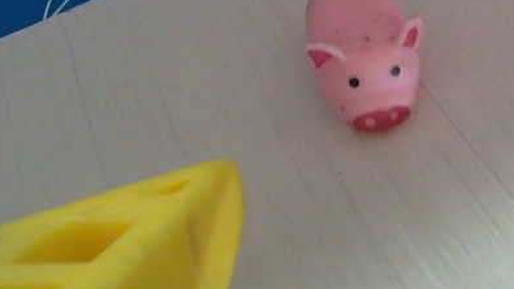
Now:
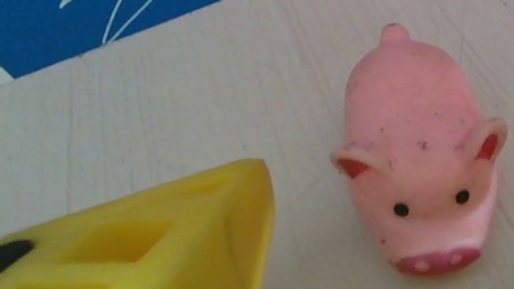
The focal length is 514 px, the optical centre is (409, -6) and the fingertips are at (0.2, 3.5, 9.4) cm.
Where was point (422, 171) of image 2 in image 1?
[367, 55]
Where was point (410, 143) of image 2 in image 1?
[357, 38]
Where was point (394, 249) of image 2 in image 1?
[351, 112]
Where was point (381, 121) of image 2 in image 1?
[335, 26]
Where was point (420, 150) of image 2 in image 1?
[365, 42]
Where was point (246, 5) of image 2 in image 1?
out of view
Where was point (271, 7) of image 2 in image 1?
out of view
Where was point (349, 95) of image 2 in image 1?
[309, 13]
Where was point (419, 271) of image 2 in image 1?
[369, 127]
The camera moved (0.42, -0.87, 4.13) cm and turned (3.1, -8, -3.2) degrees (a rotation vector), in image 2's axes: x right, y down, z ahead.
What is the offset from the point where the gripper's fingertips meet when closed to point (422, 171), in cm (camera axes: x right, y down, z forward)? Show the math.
Match in image 1: (367, 55)
Lens distortion: small
Corrected for the turn = (367, 55) rotated by (-3.1, 8, 3.2) degrees = (435, 83)
Disparity in y = 83 - 171 = -88 px
Pixels from centre = 83 - (-6) = 89 px
Depth = (focal length · move down - pixels from centre · move ahead) / disparity = (514 · (-0.87) - 89 · 4.13) / (-88) = (-447.18 - 367.57) / (-88) = -814.75 / (-88) = 9.3 cm
Right of the camera = (x - centre x) · depth / focal length = (422 - 409) · 9.3 / 514 = 0.2 cm
Down from the camera = (y - centre y) · depth / focal length = (171 - (-6)) · 9.3 / 514 = 3.2 cm
Offset = (right, down, depth) - fingertips = (0.2, 3.2, 9.3) - (0.2, 3.5, 9.4) = (0.0, -0.3, -0.1) cm
Would closing now pinch that exact spot? yes
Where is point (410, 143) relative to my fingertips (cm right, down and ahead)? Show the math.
Match in image 1: (357, 38)
Lens distortion: small
Corrected for the turn = (357, 38) rotated by (-3.1, 8, 3.2) degrees = (426, 65)
Disparity in y = 65 - 143 = -78 px
Pixels from centre = 65 - (-6) = 71 px
Depth = (focal length · move down - pixels from centre · move ahead) / disparity = (514 · (-0.87) - 71 · 4.13) / (-78) = (-447.18 - 293.23) / (-78) = -740.41 / (-78) = 9.5 cm
Right of the camera = (x - centre x) · depth / focal length = (410 - 409) · 9.5 / 514 = 0.0 cm
Down from the camera = (y - centre y) · depth / focal length = (143 - (-6)) · 9.5 / 514 = 2.8 cm
Offset = (right, down, depth) - fingertips = (0.0, 2.8, 9.5) - (0.2, 3.5, 9.4) = (-0.2, -0.7, 0.1) cm
Would closing now pinch that exact spot? yes
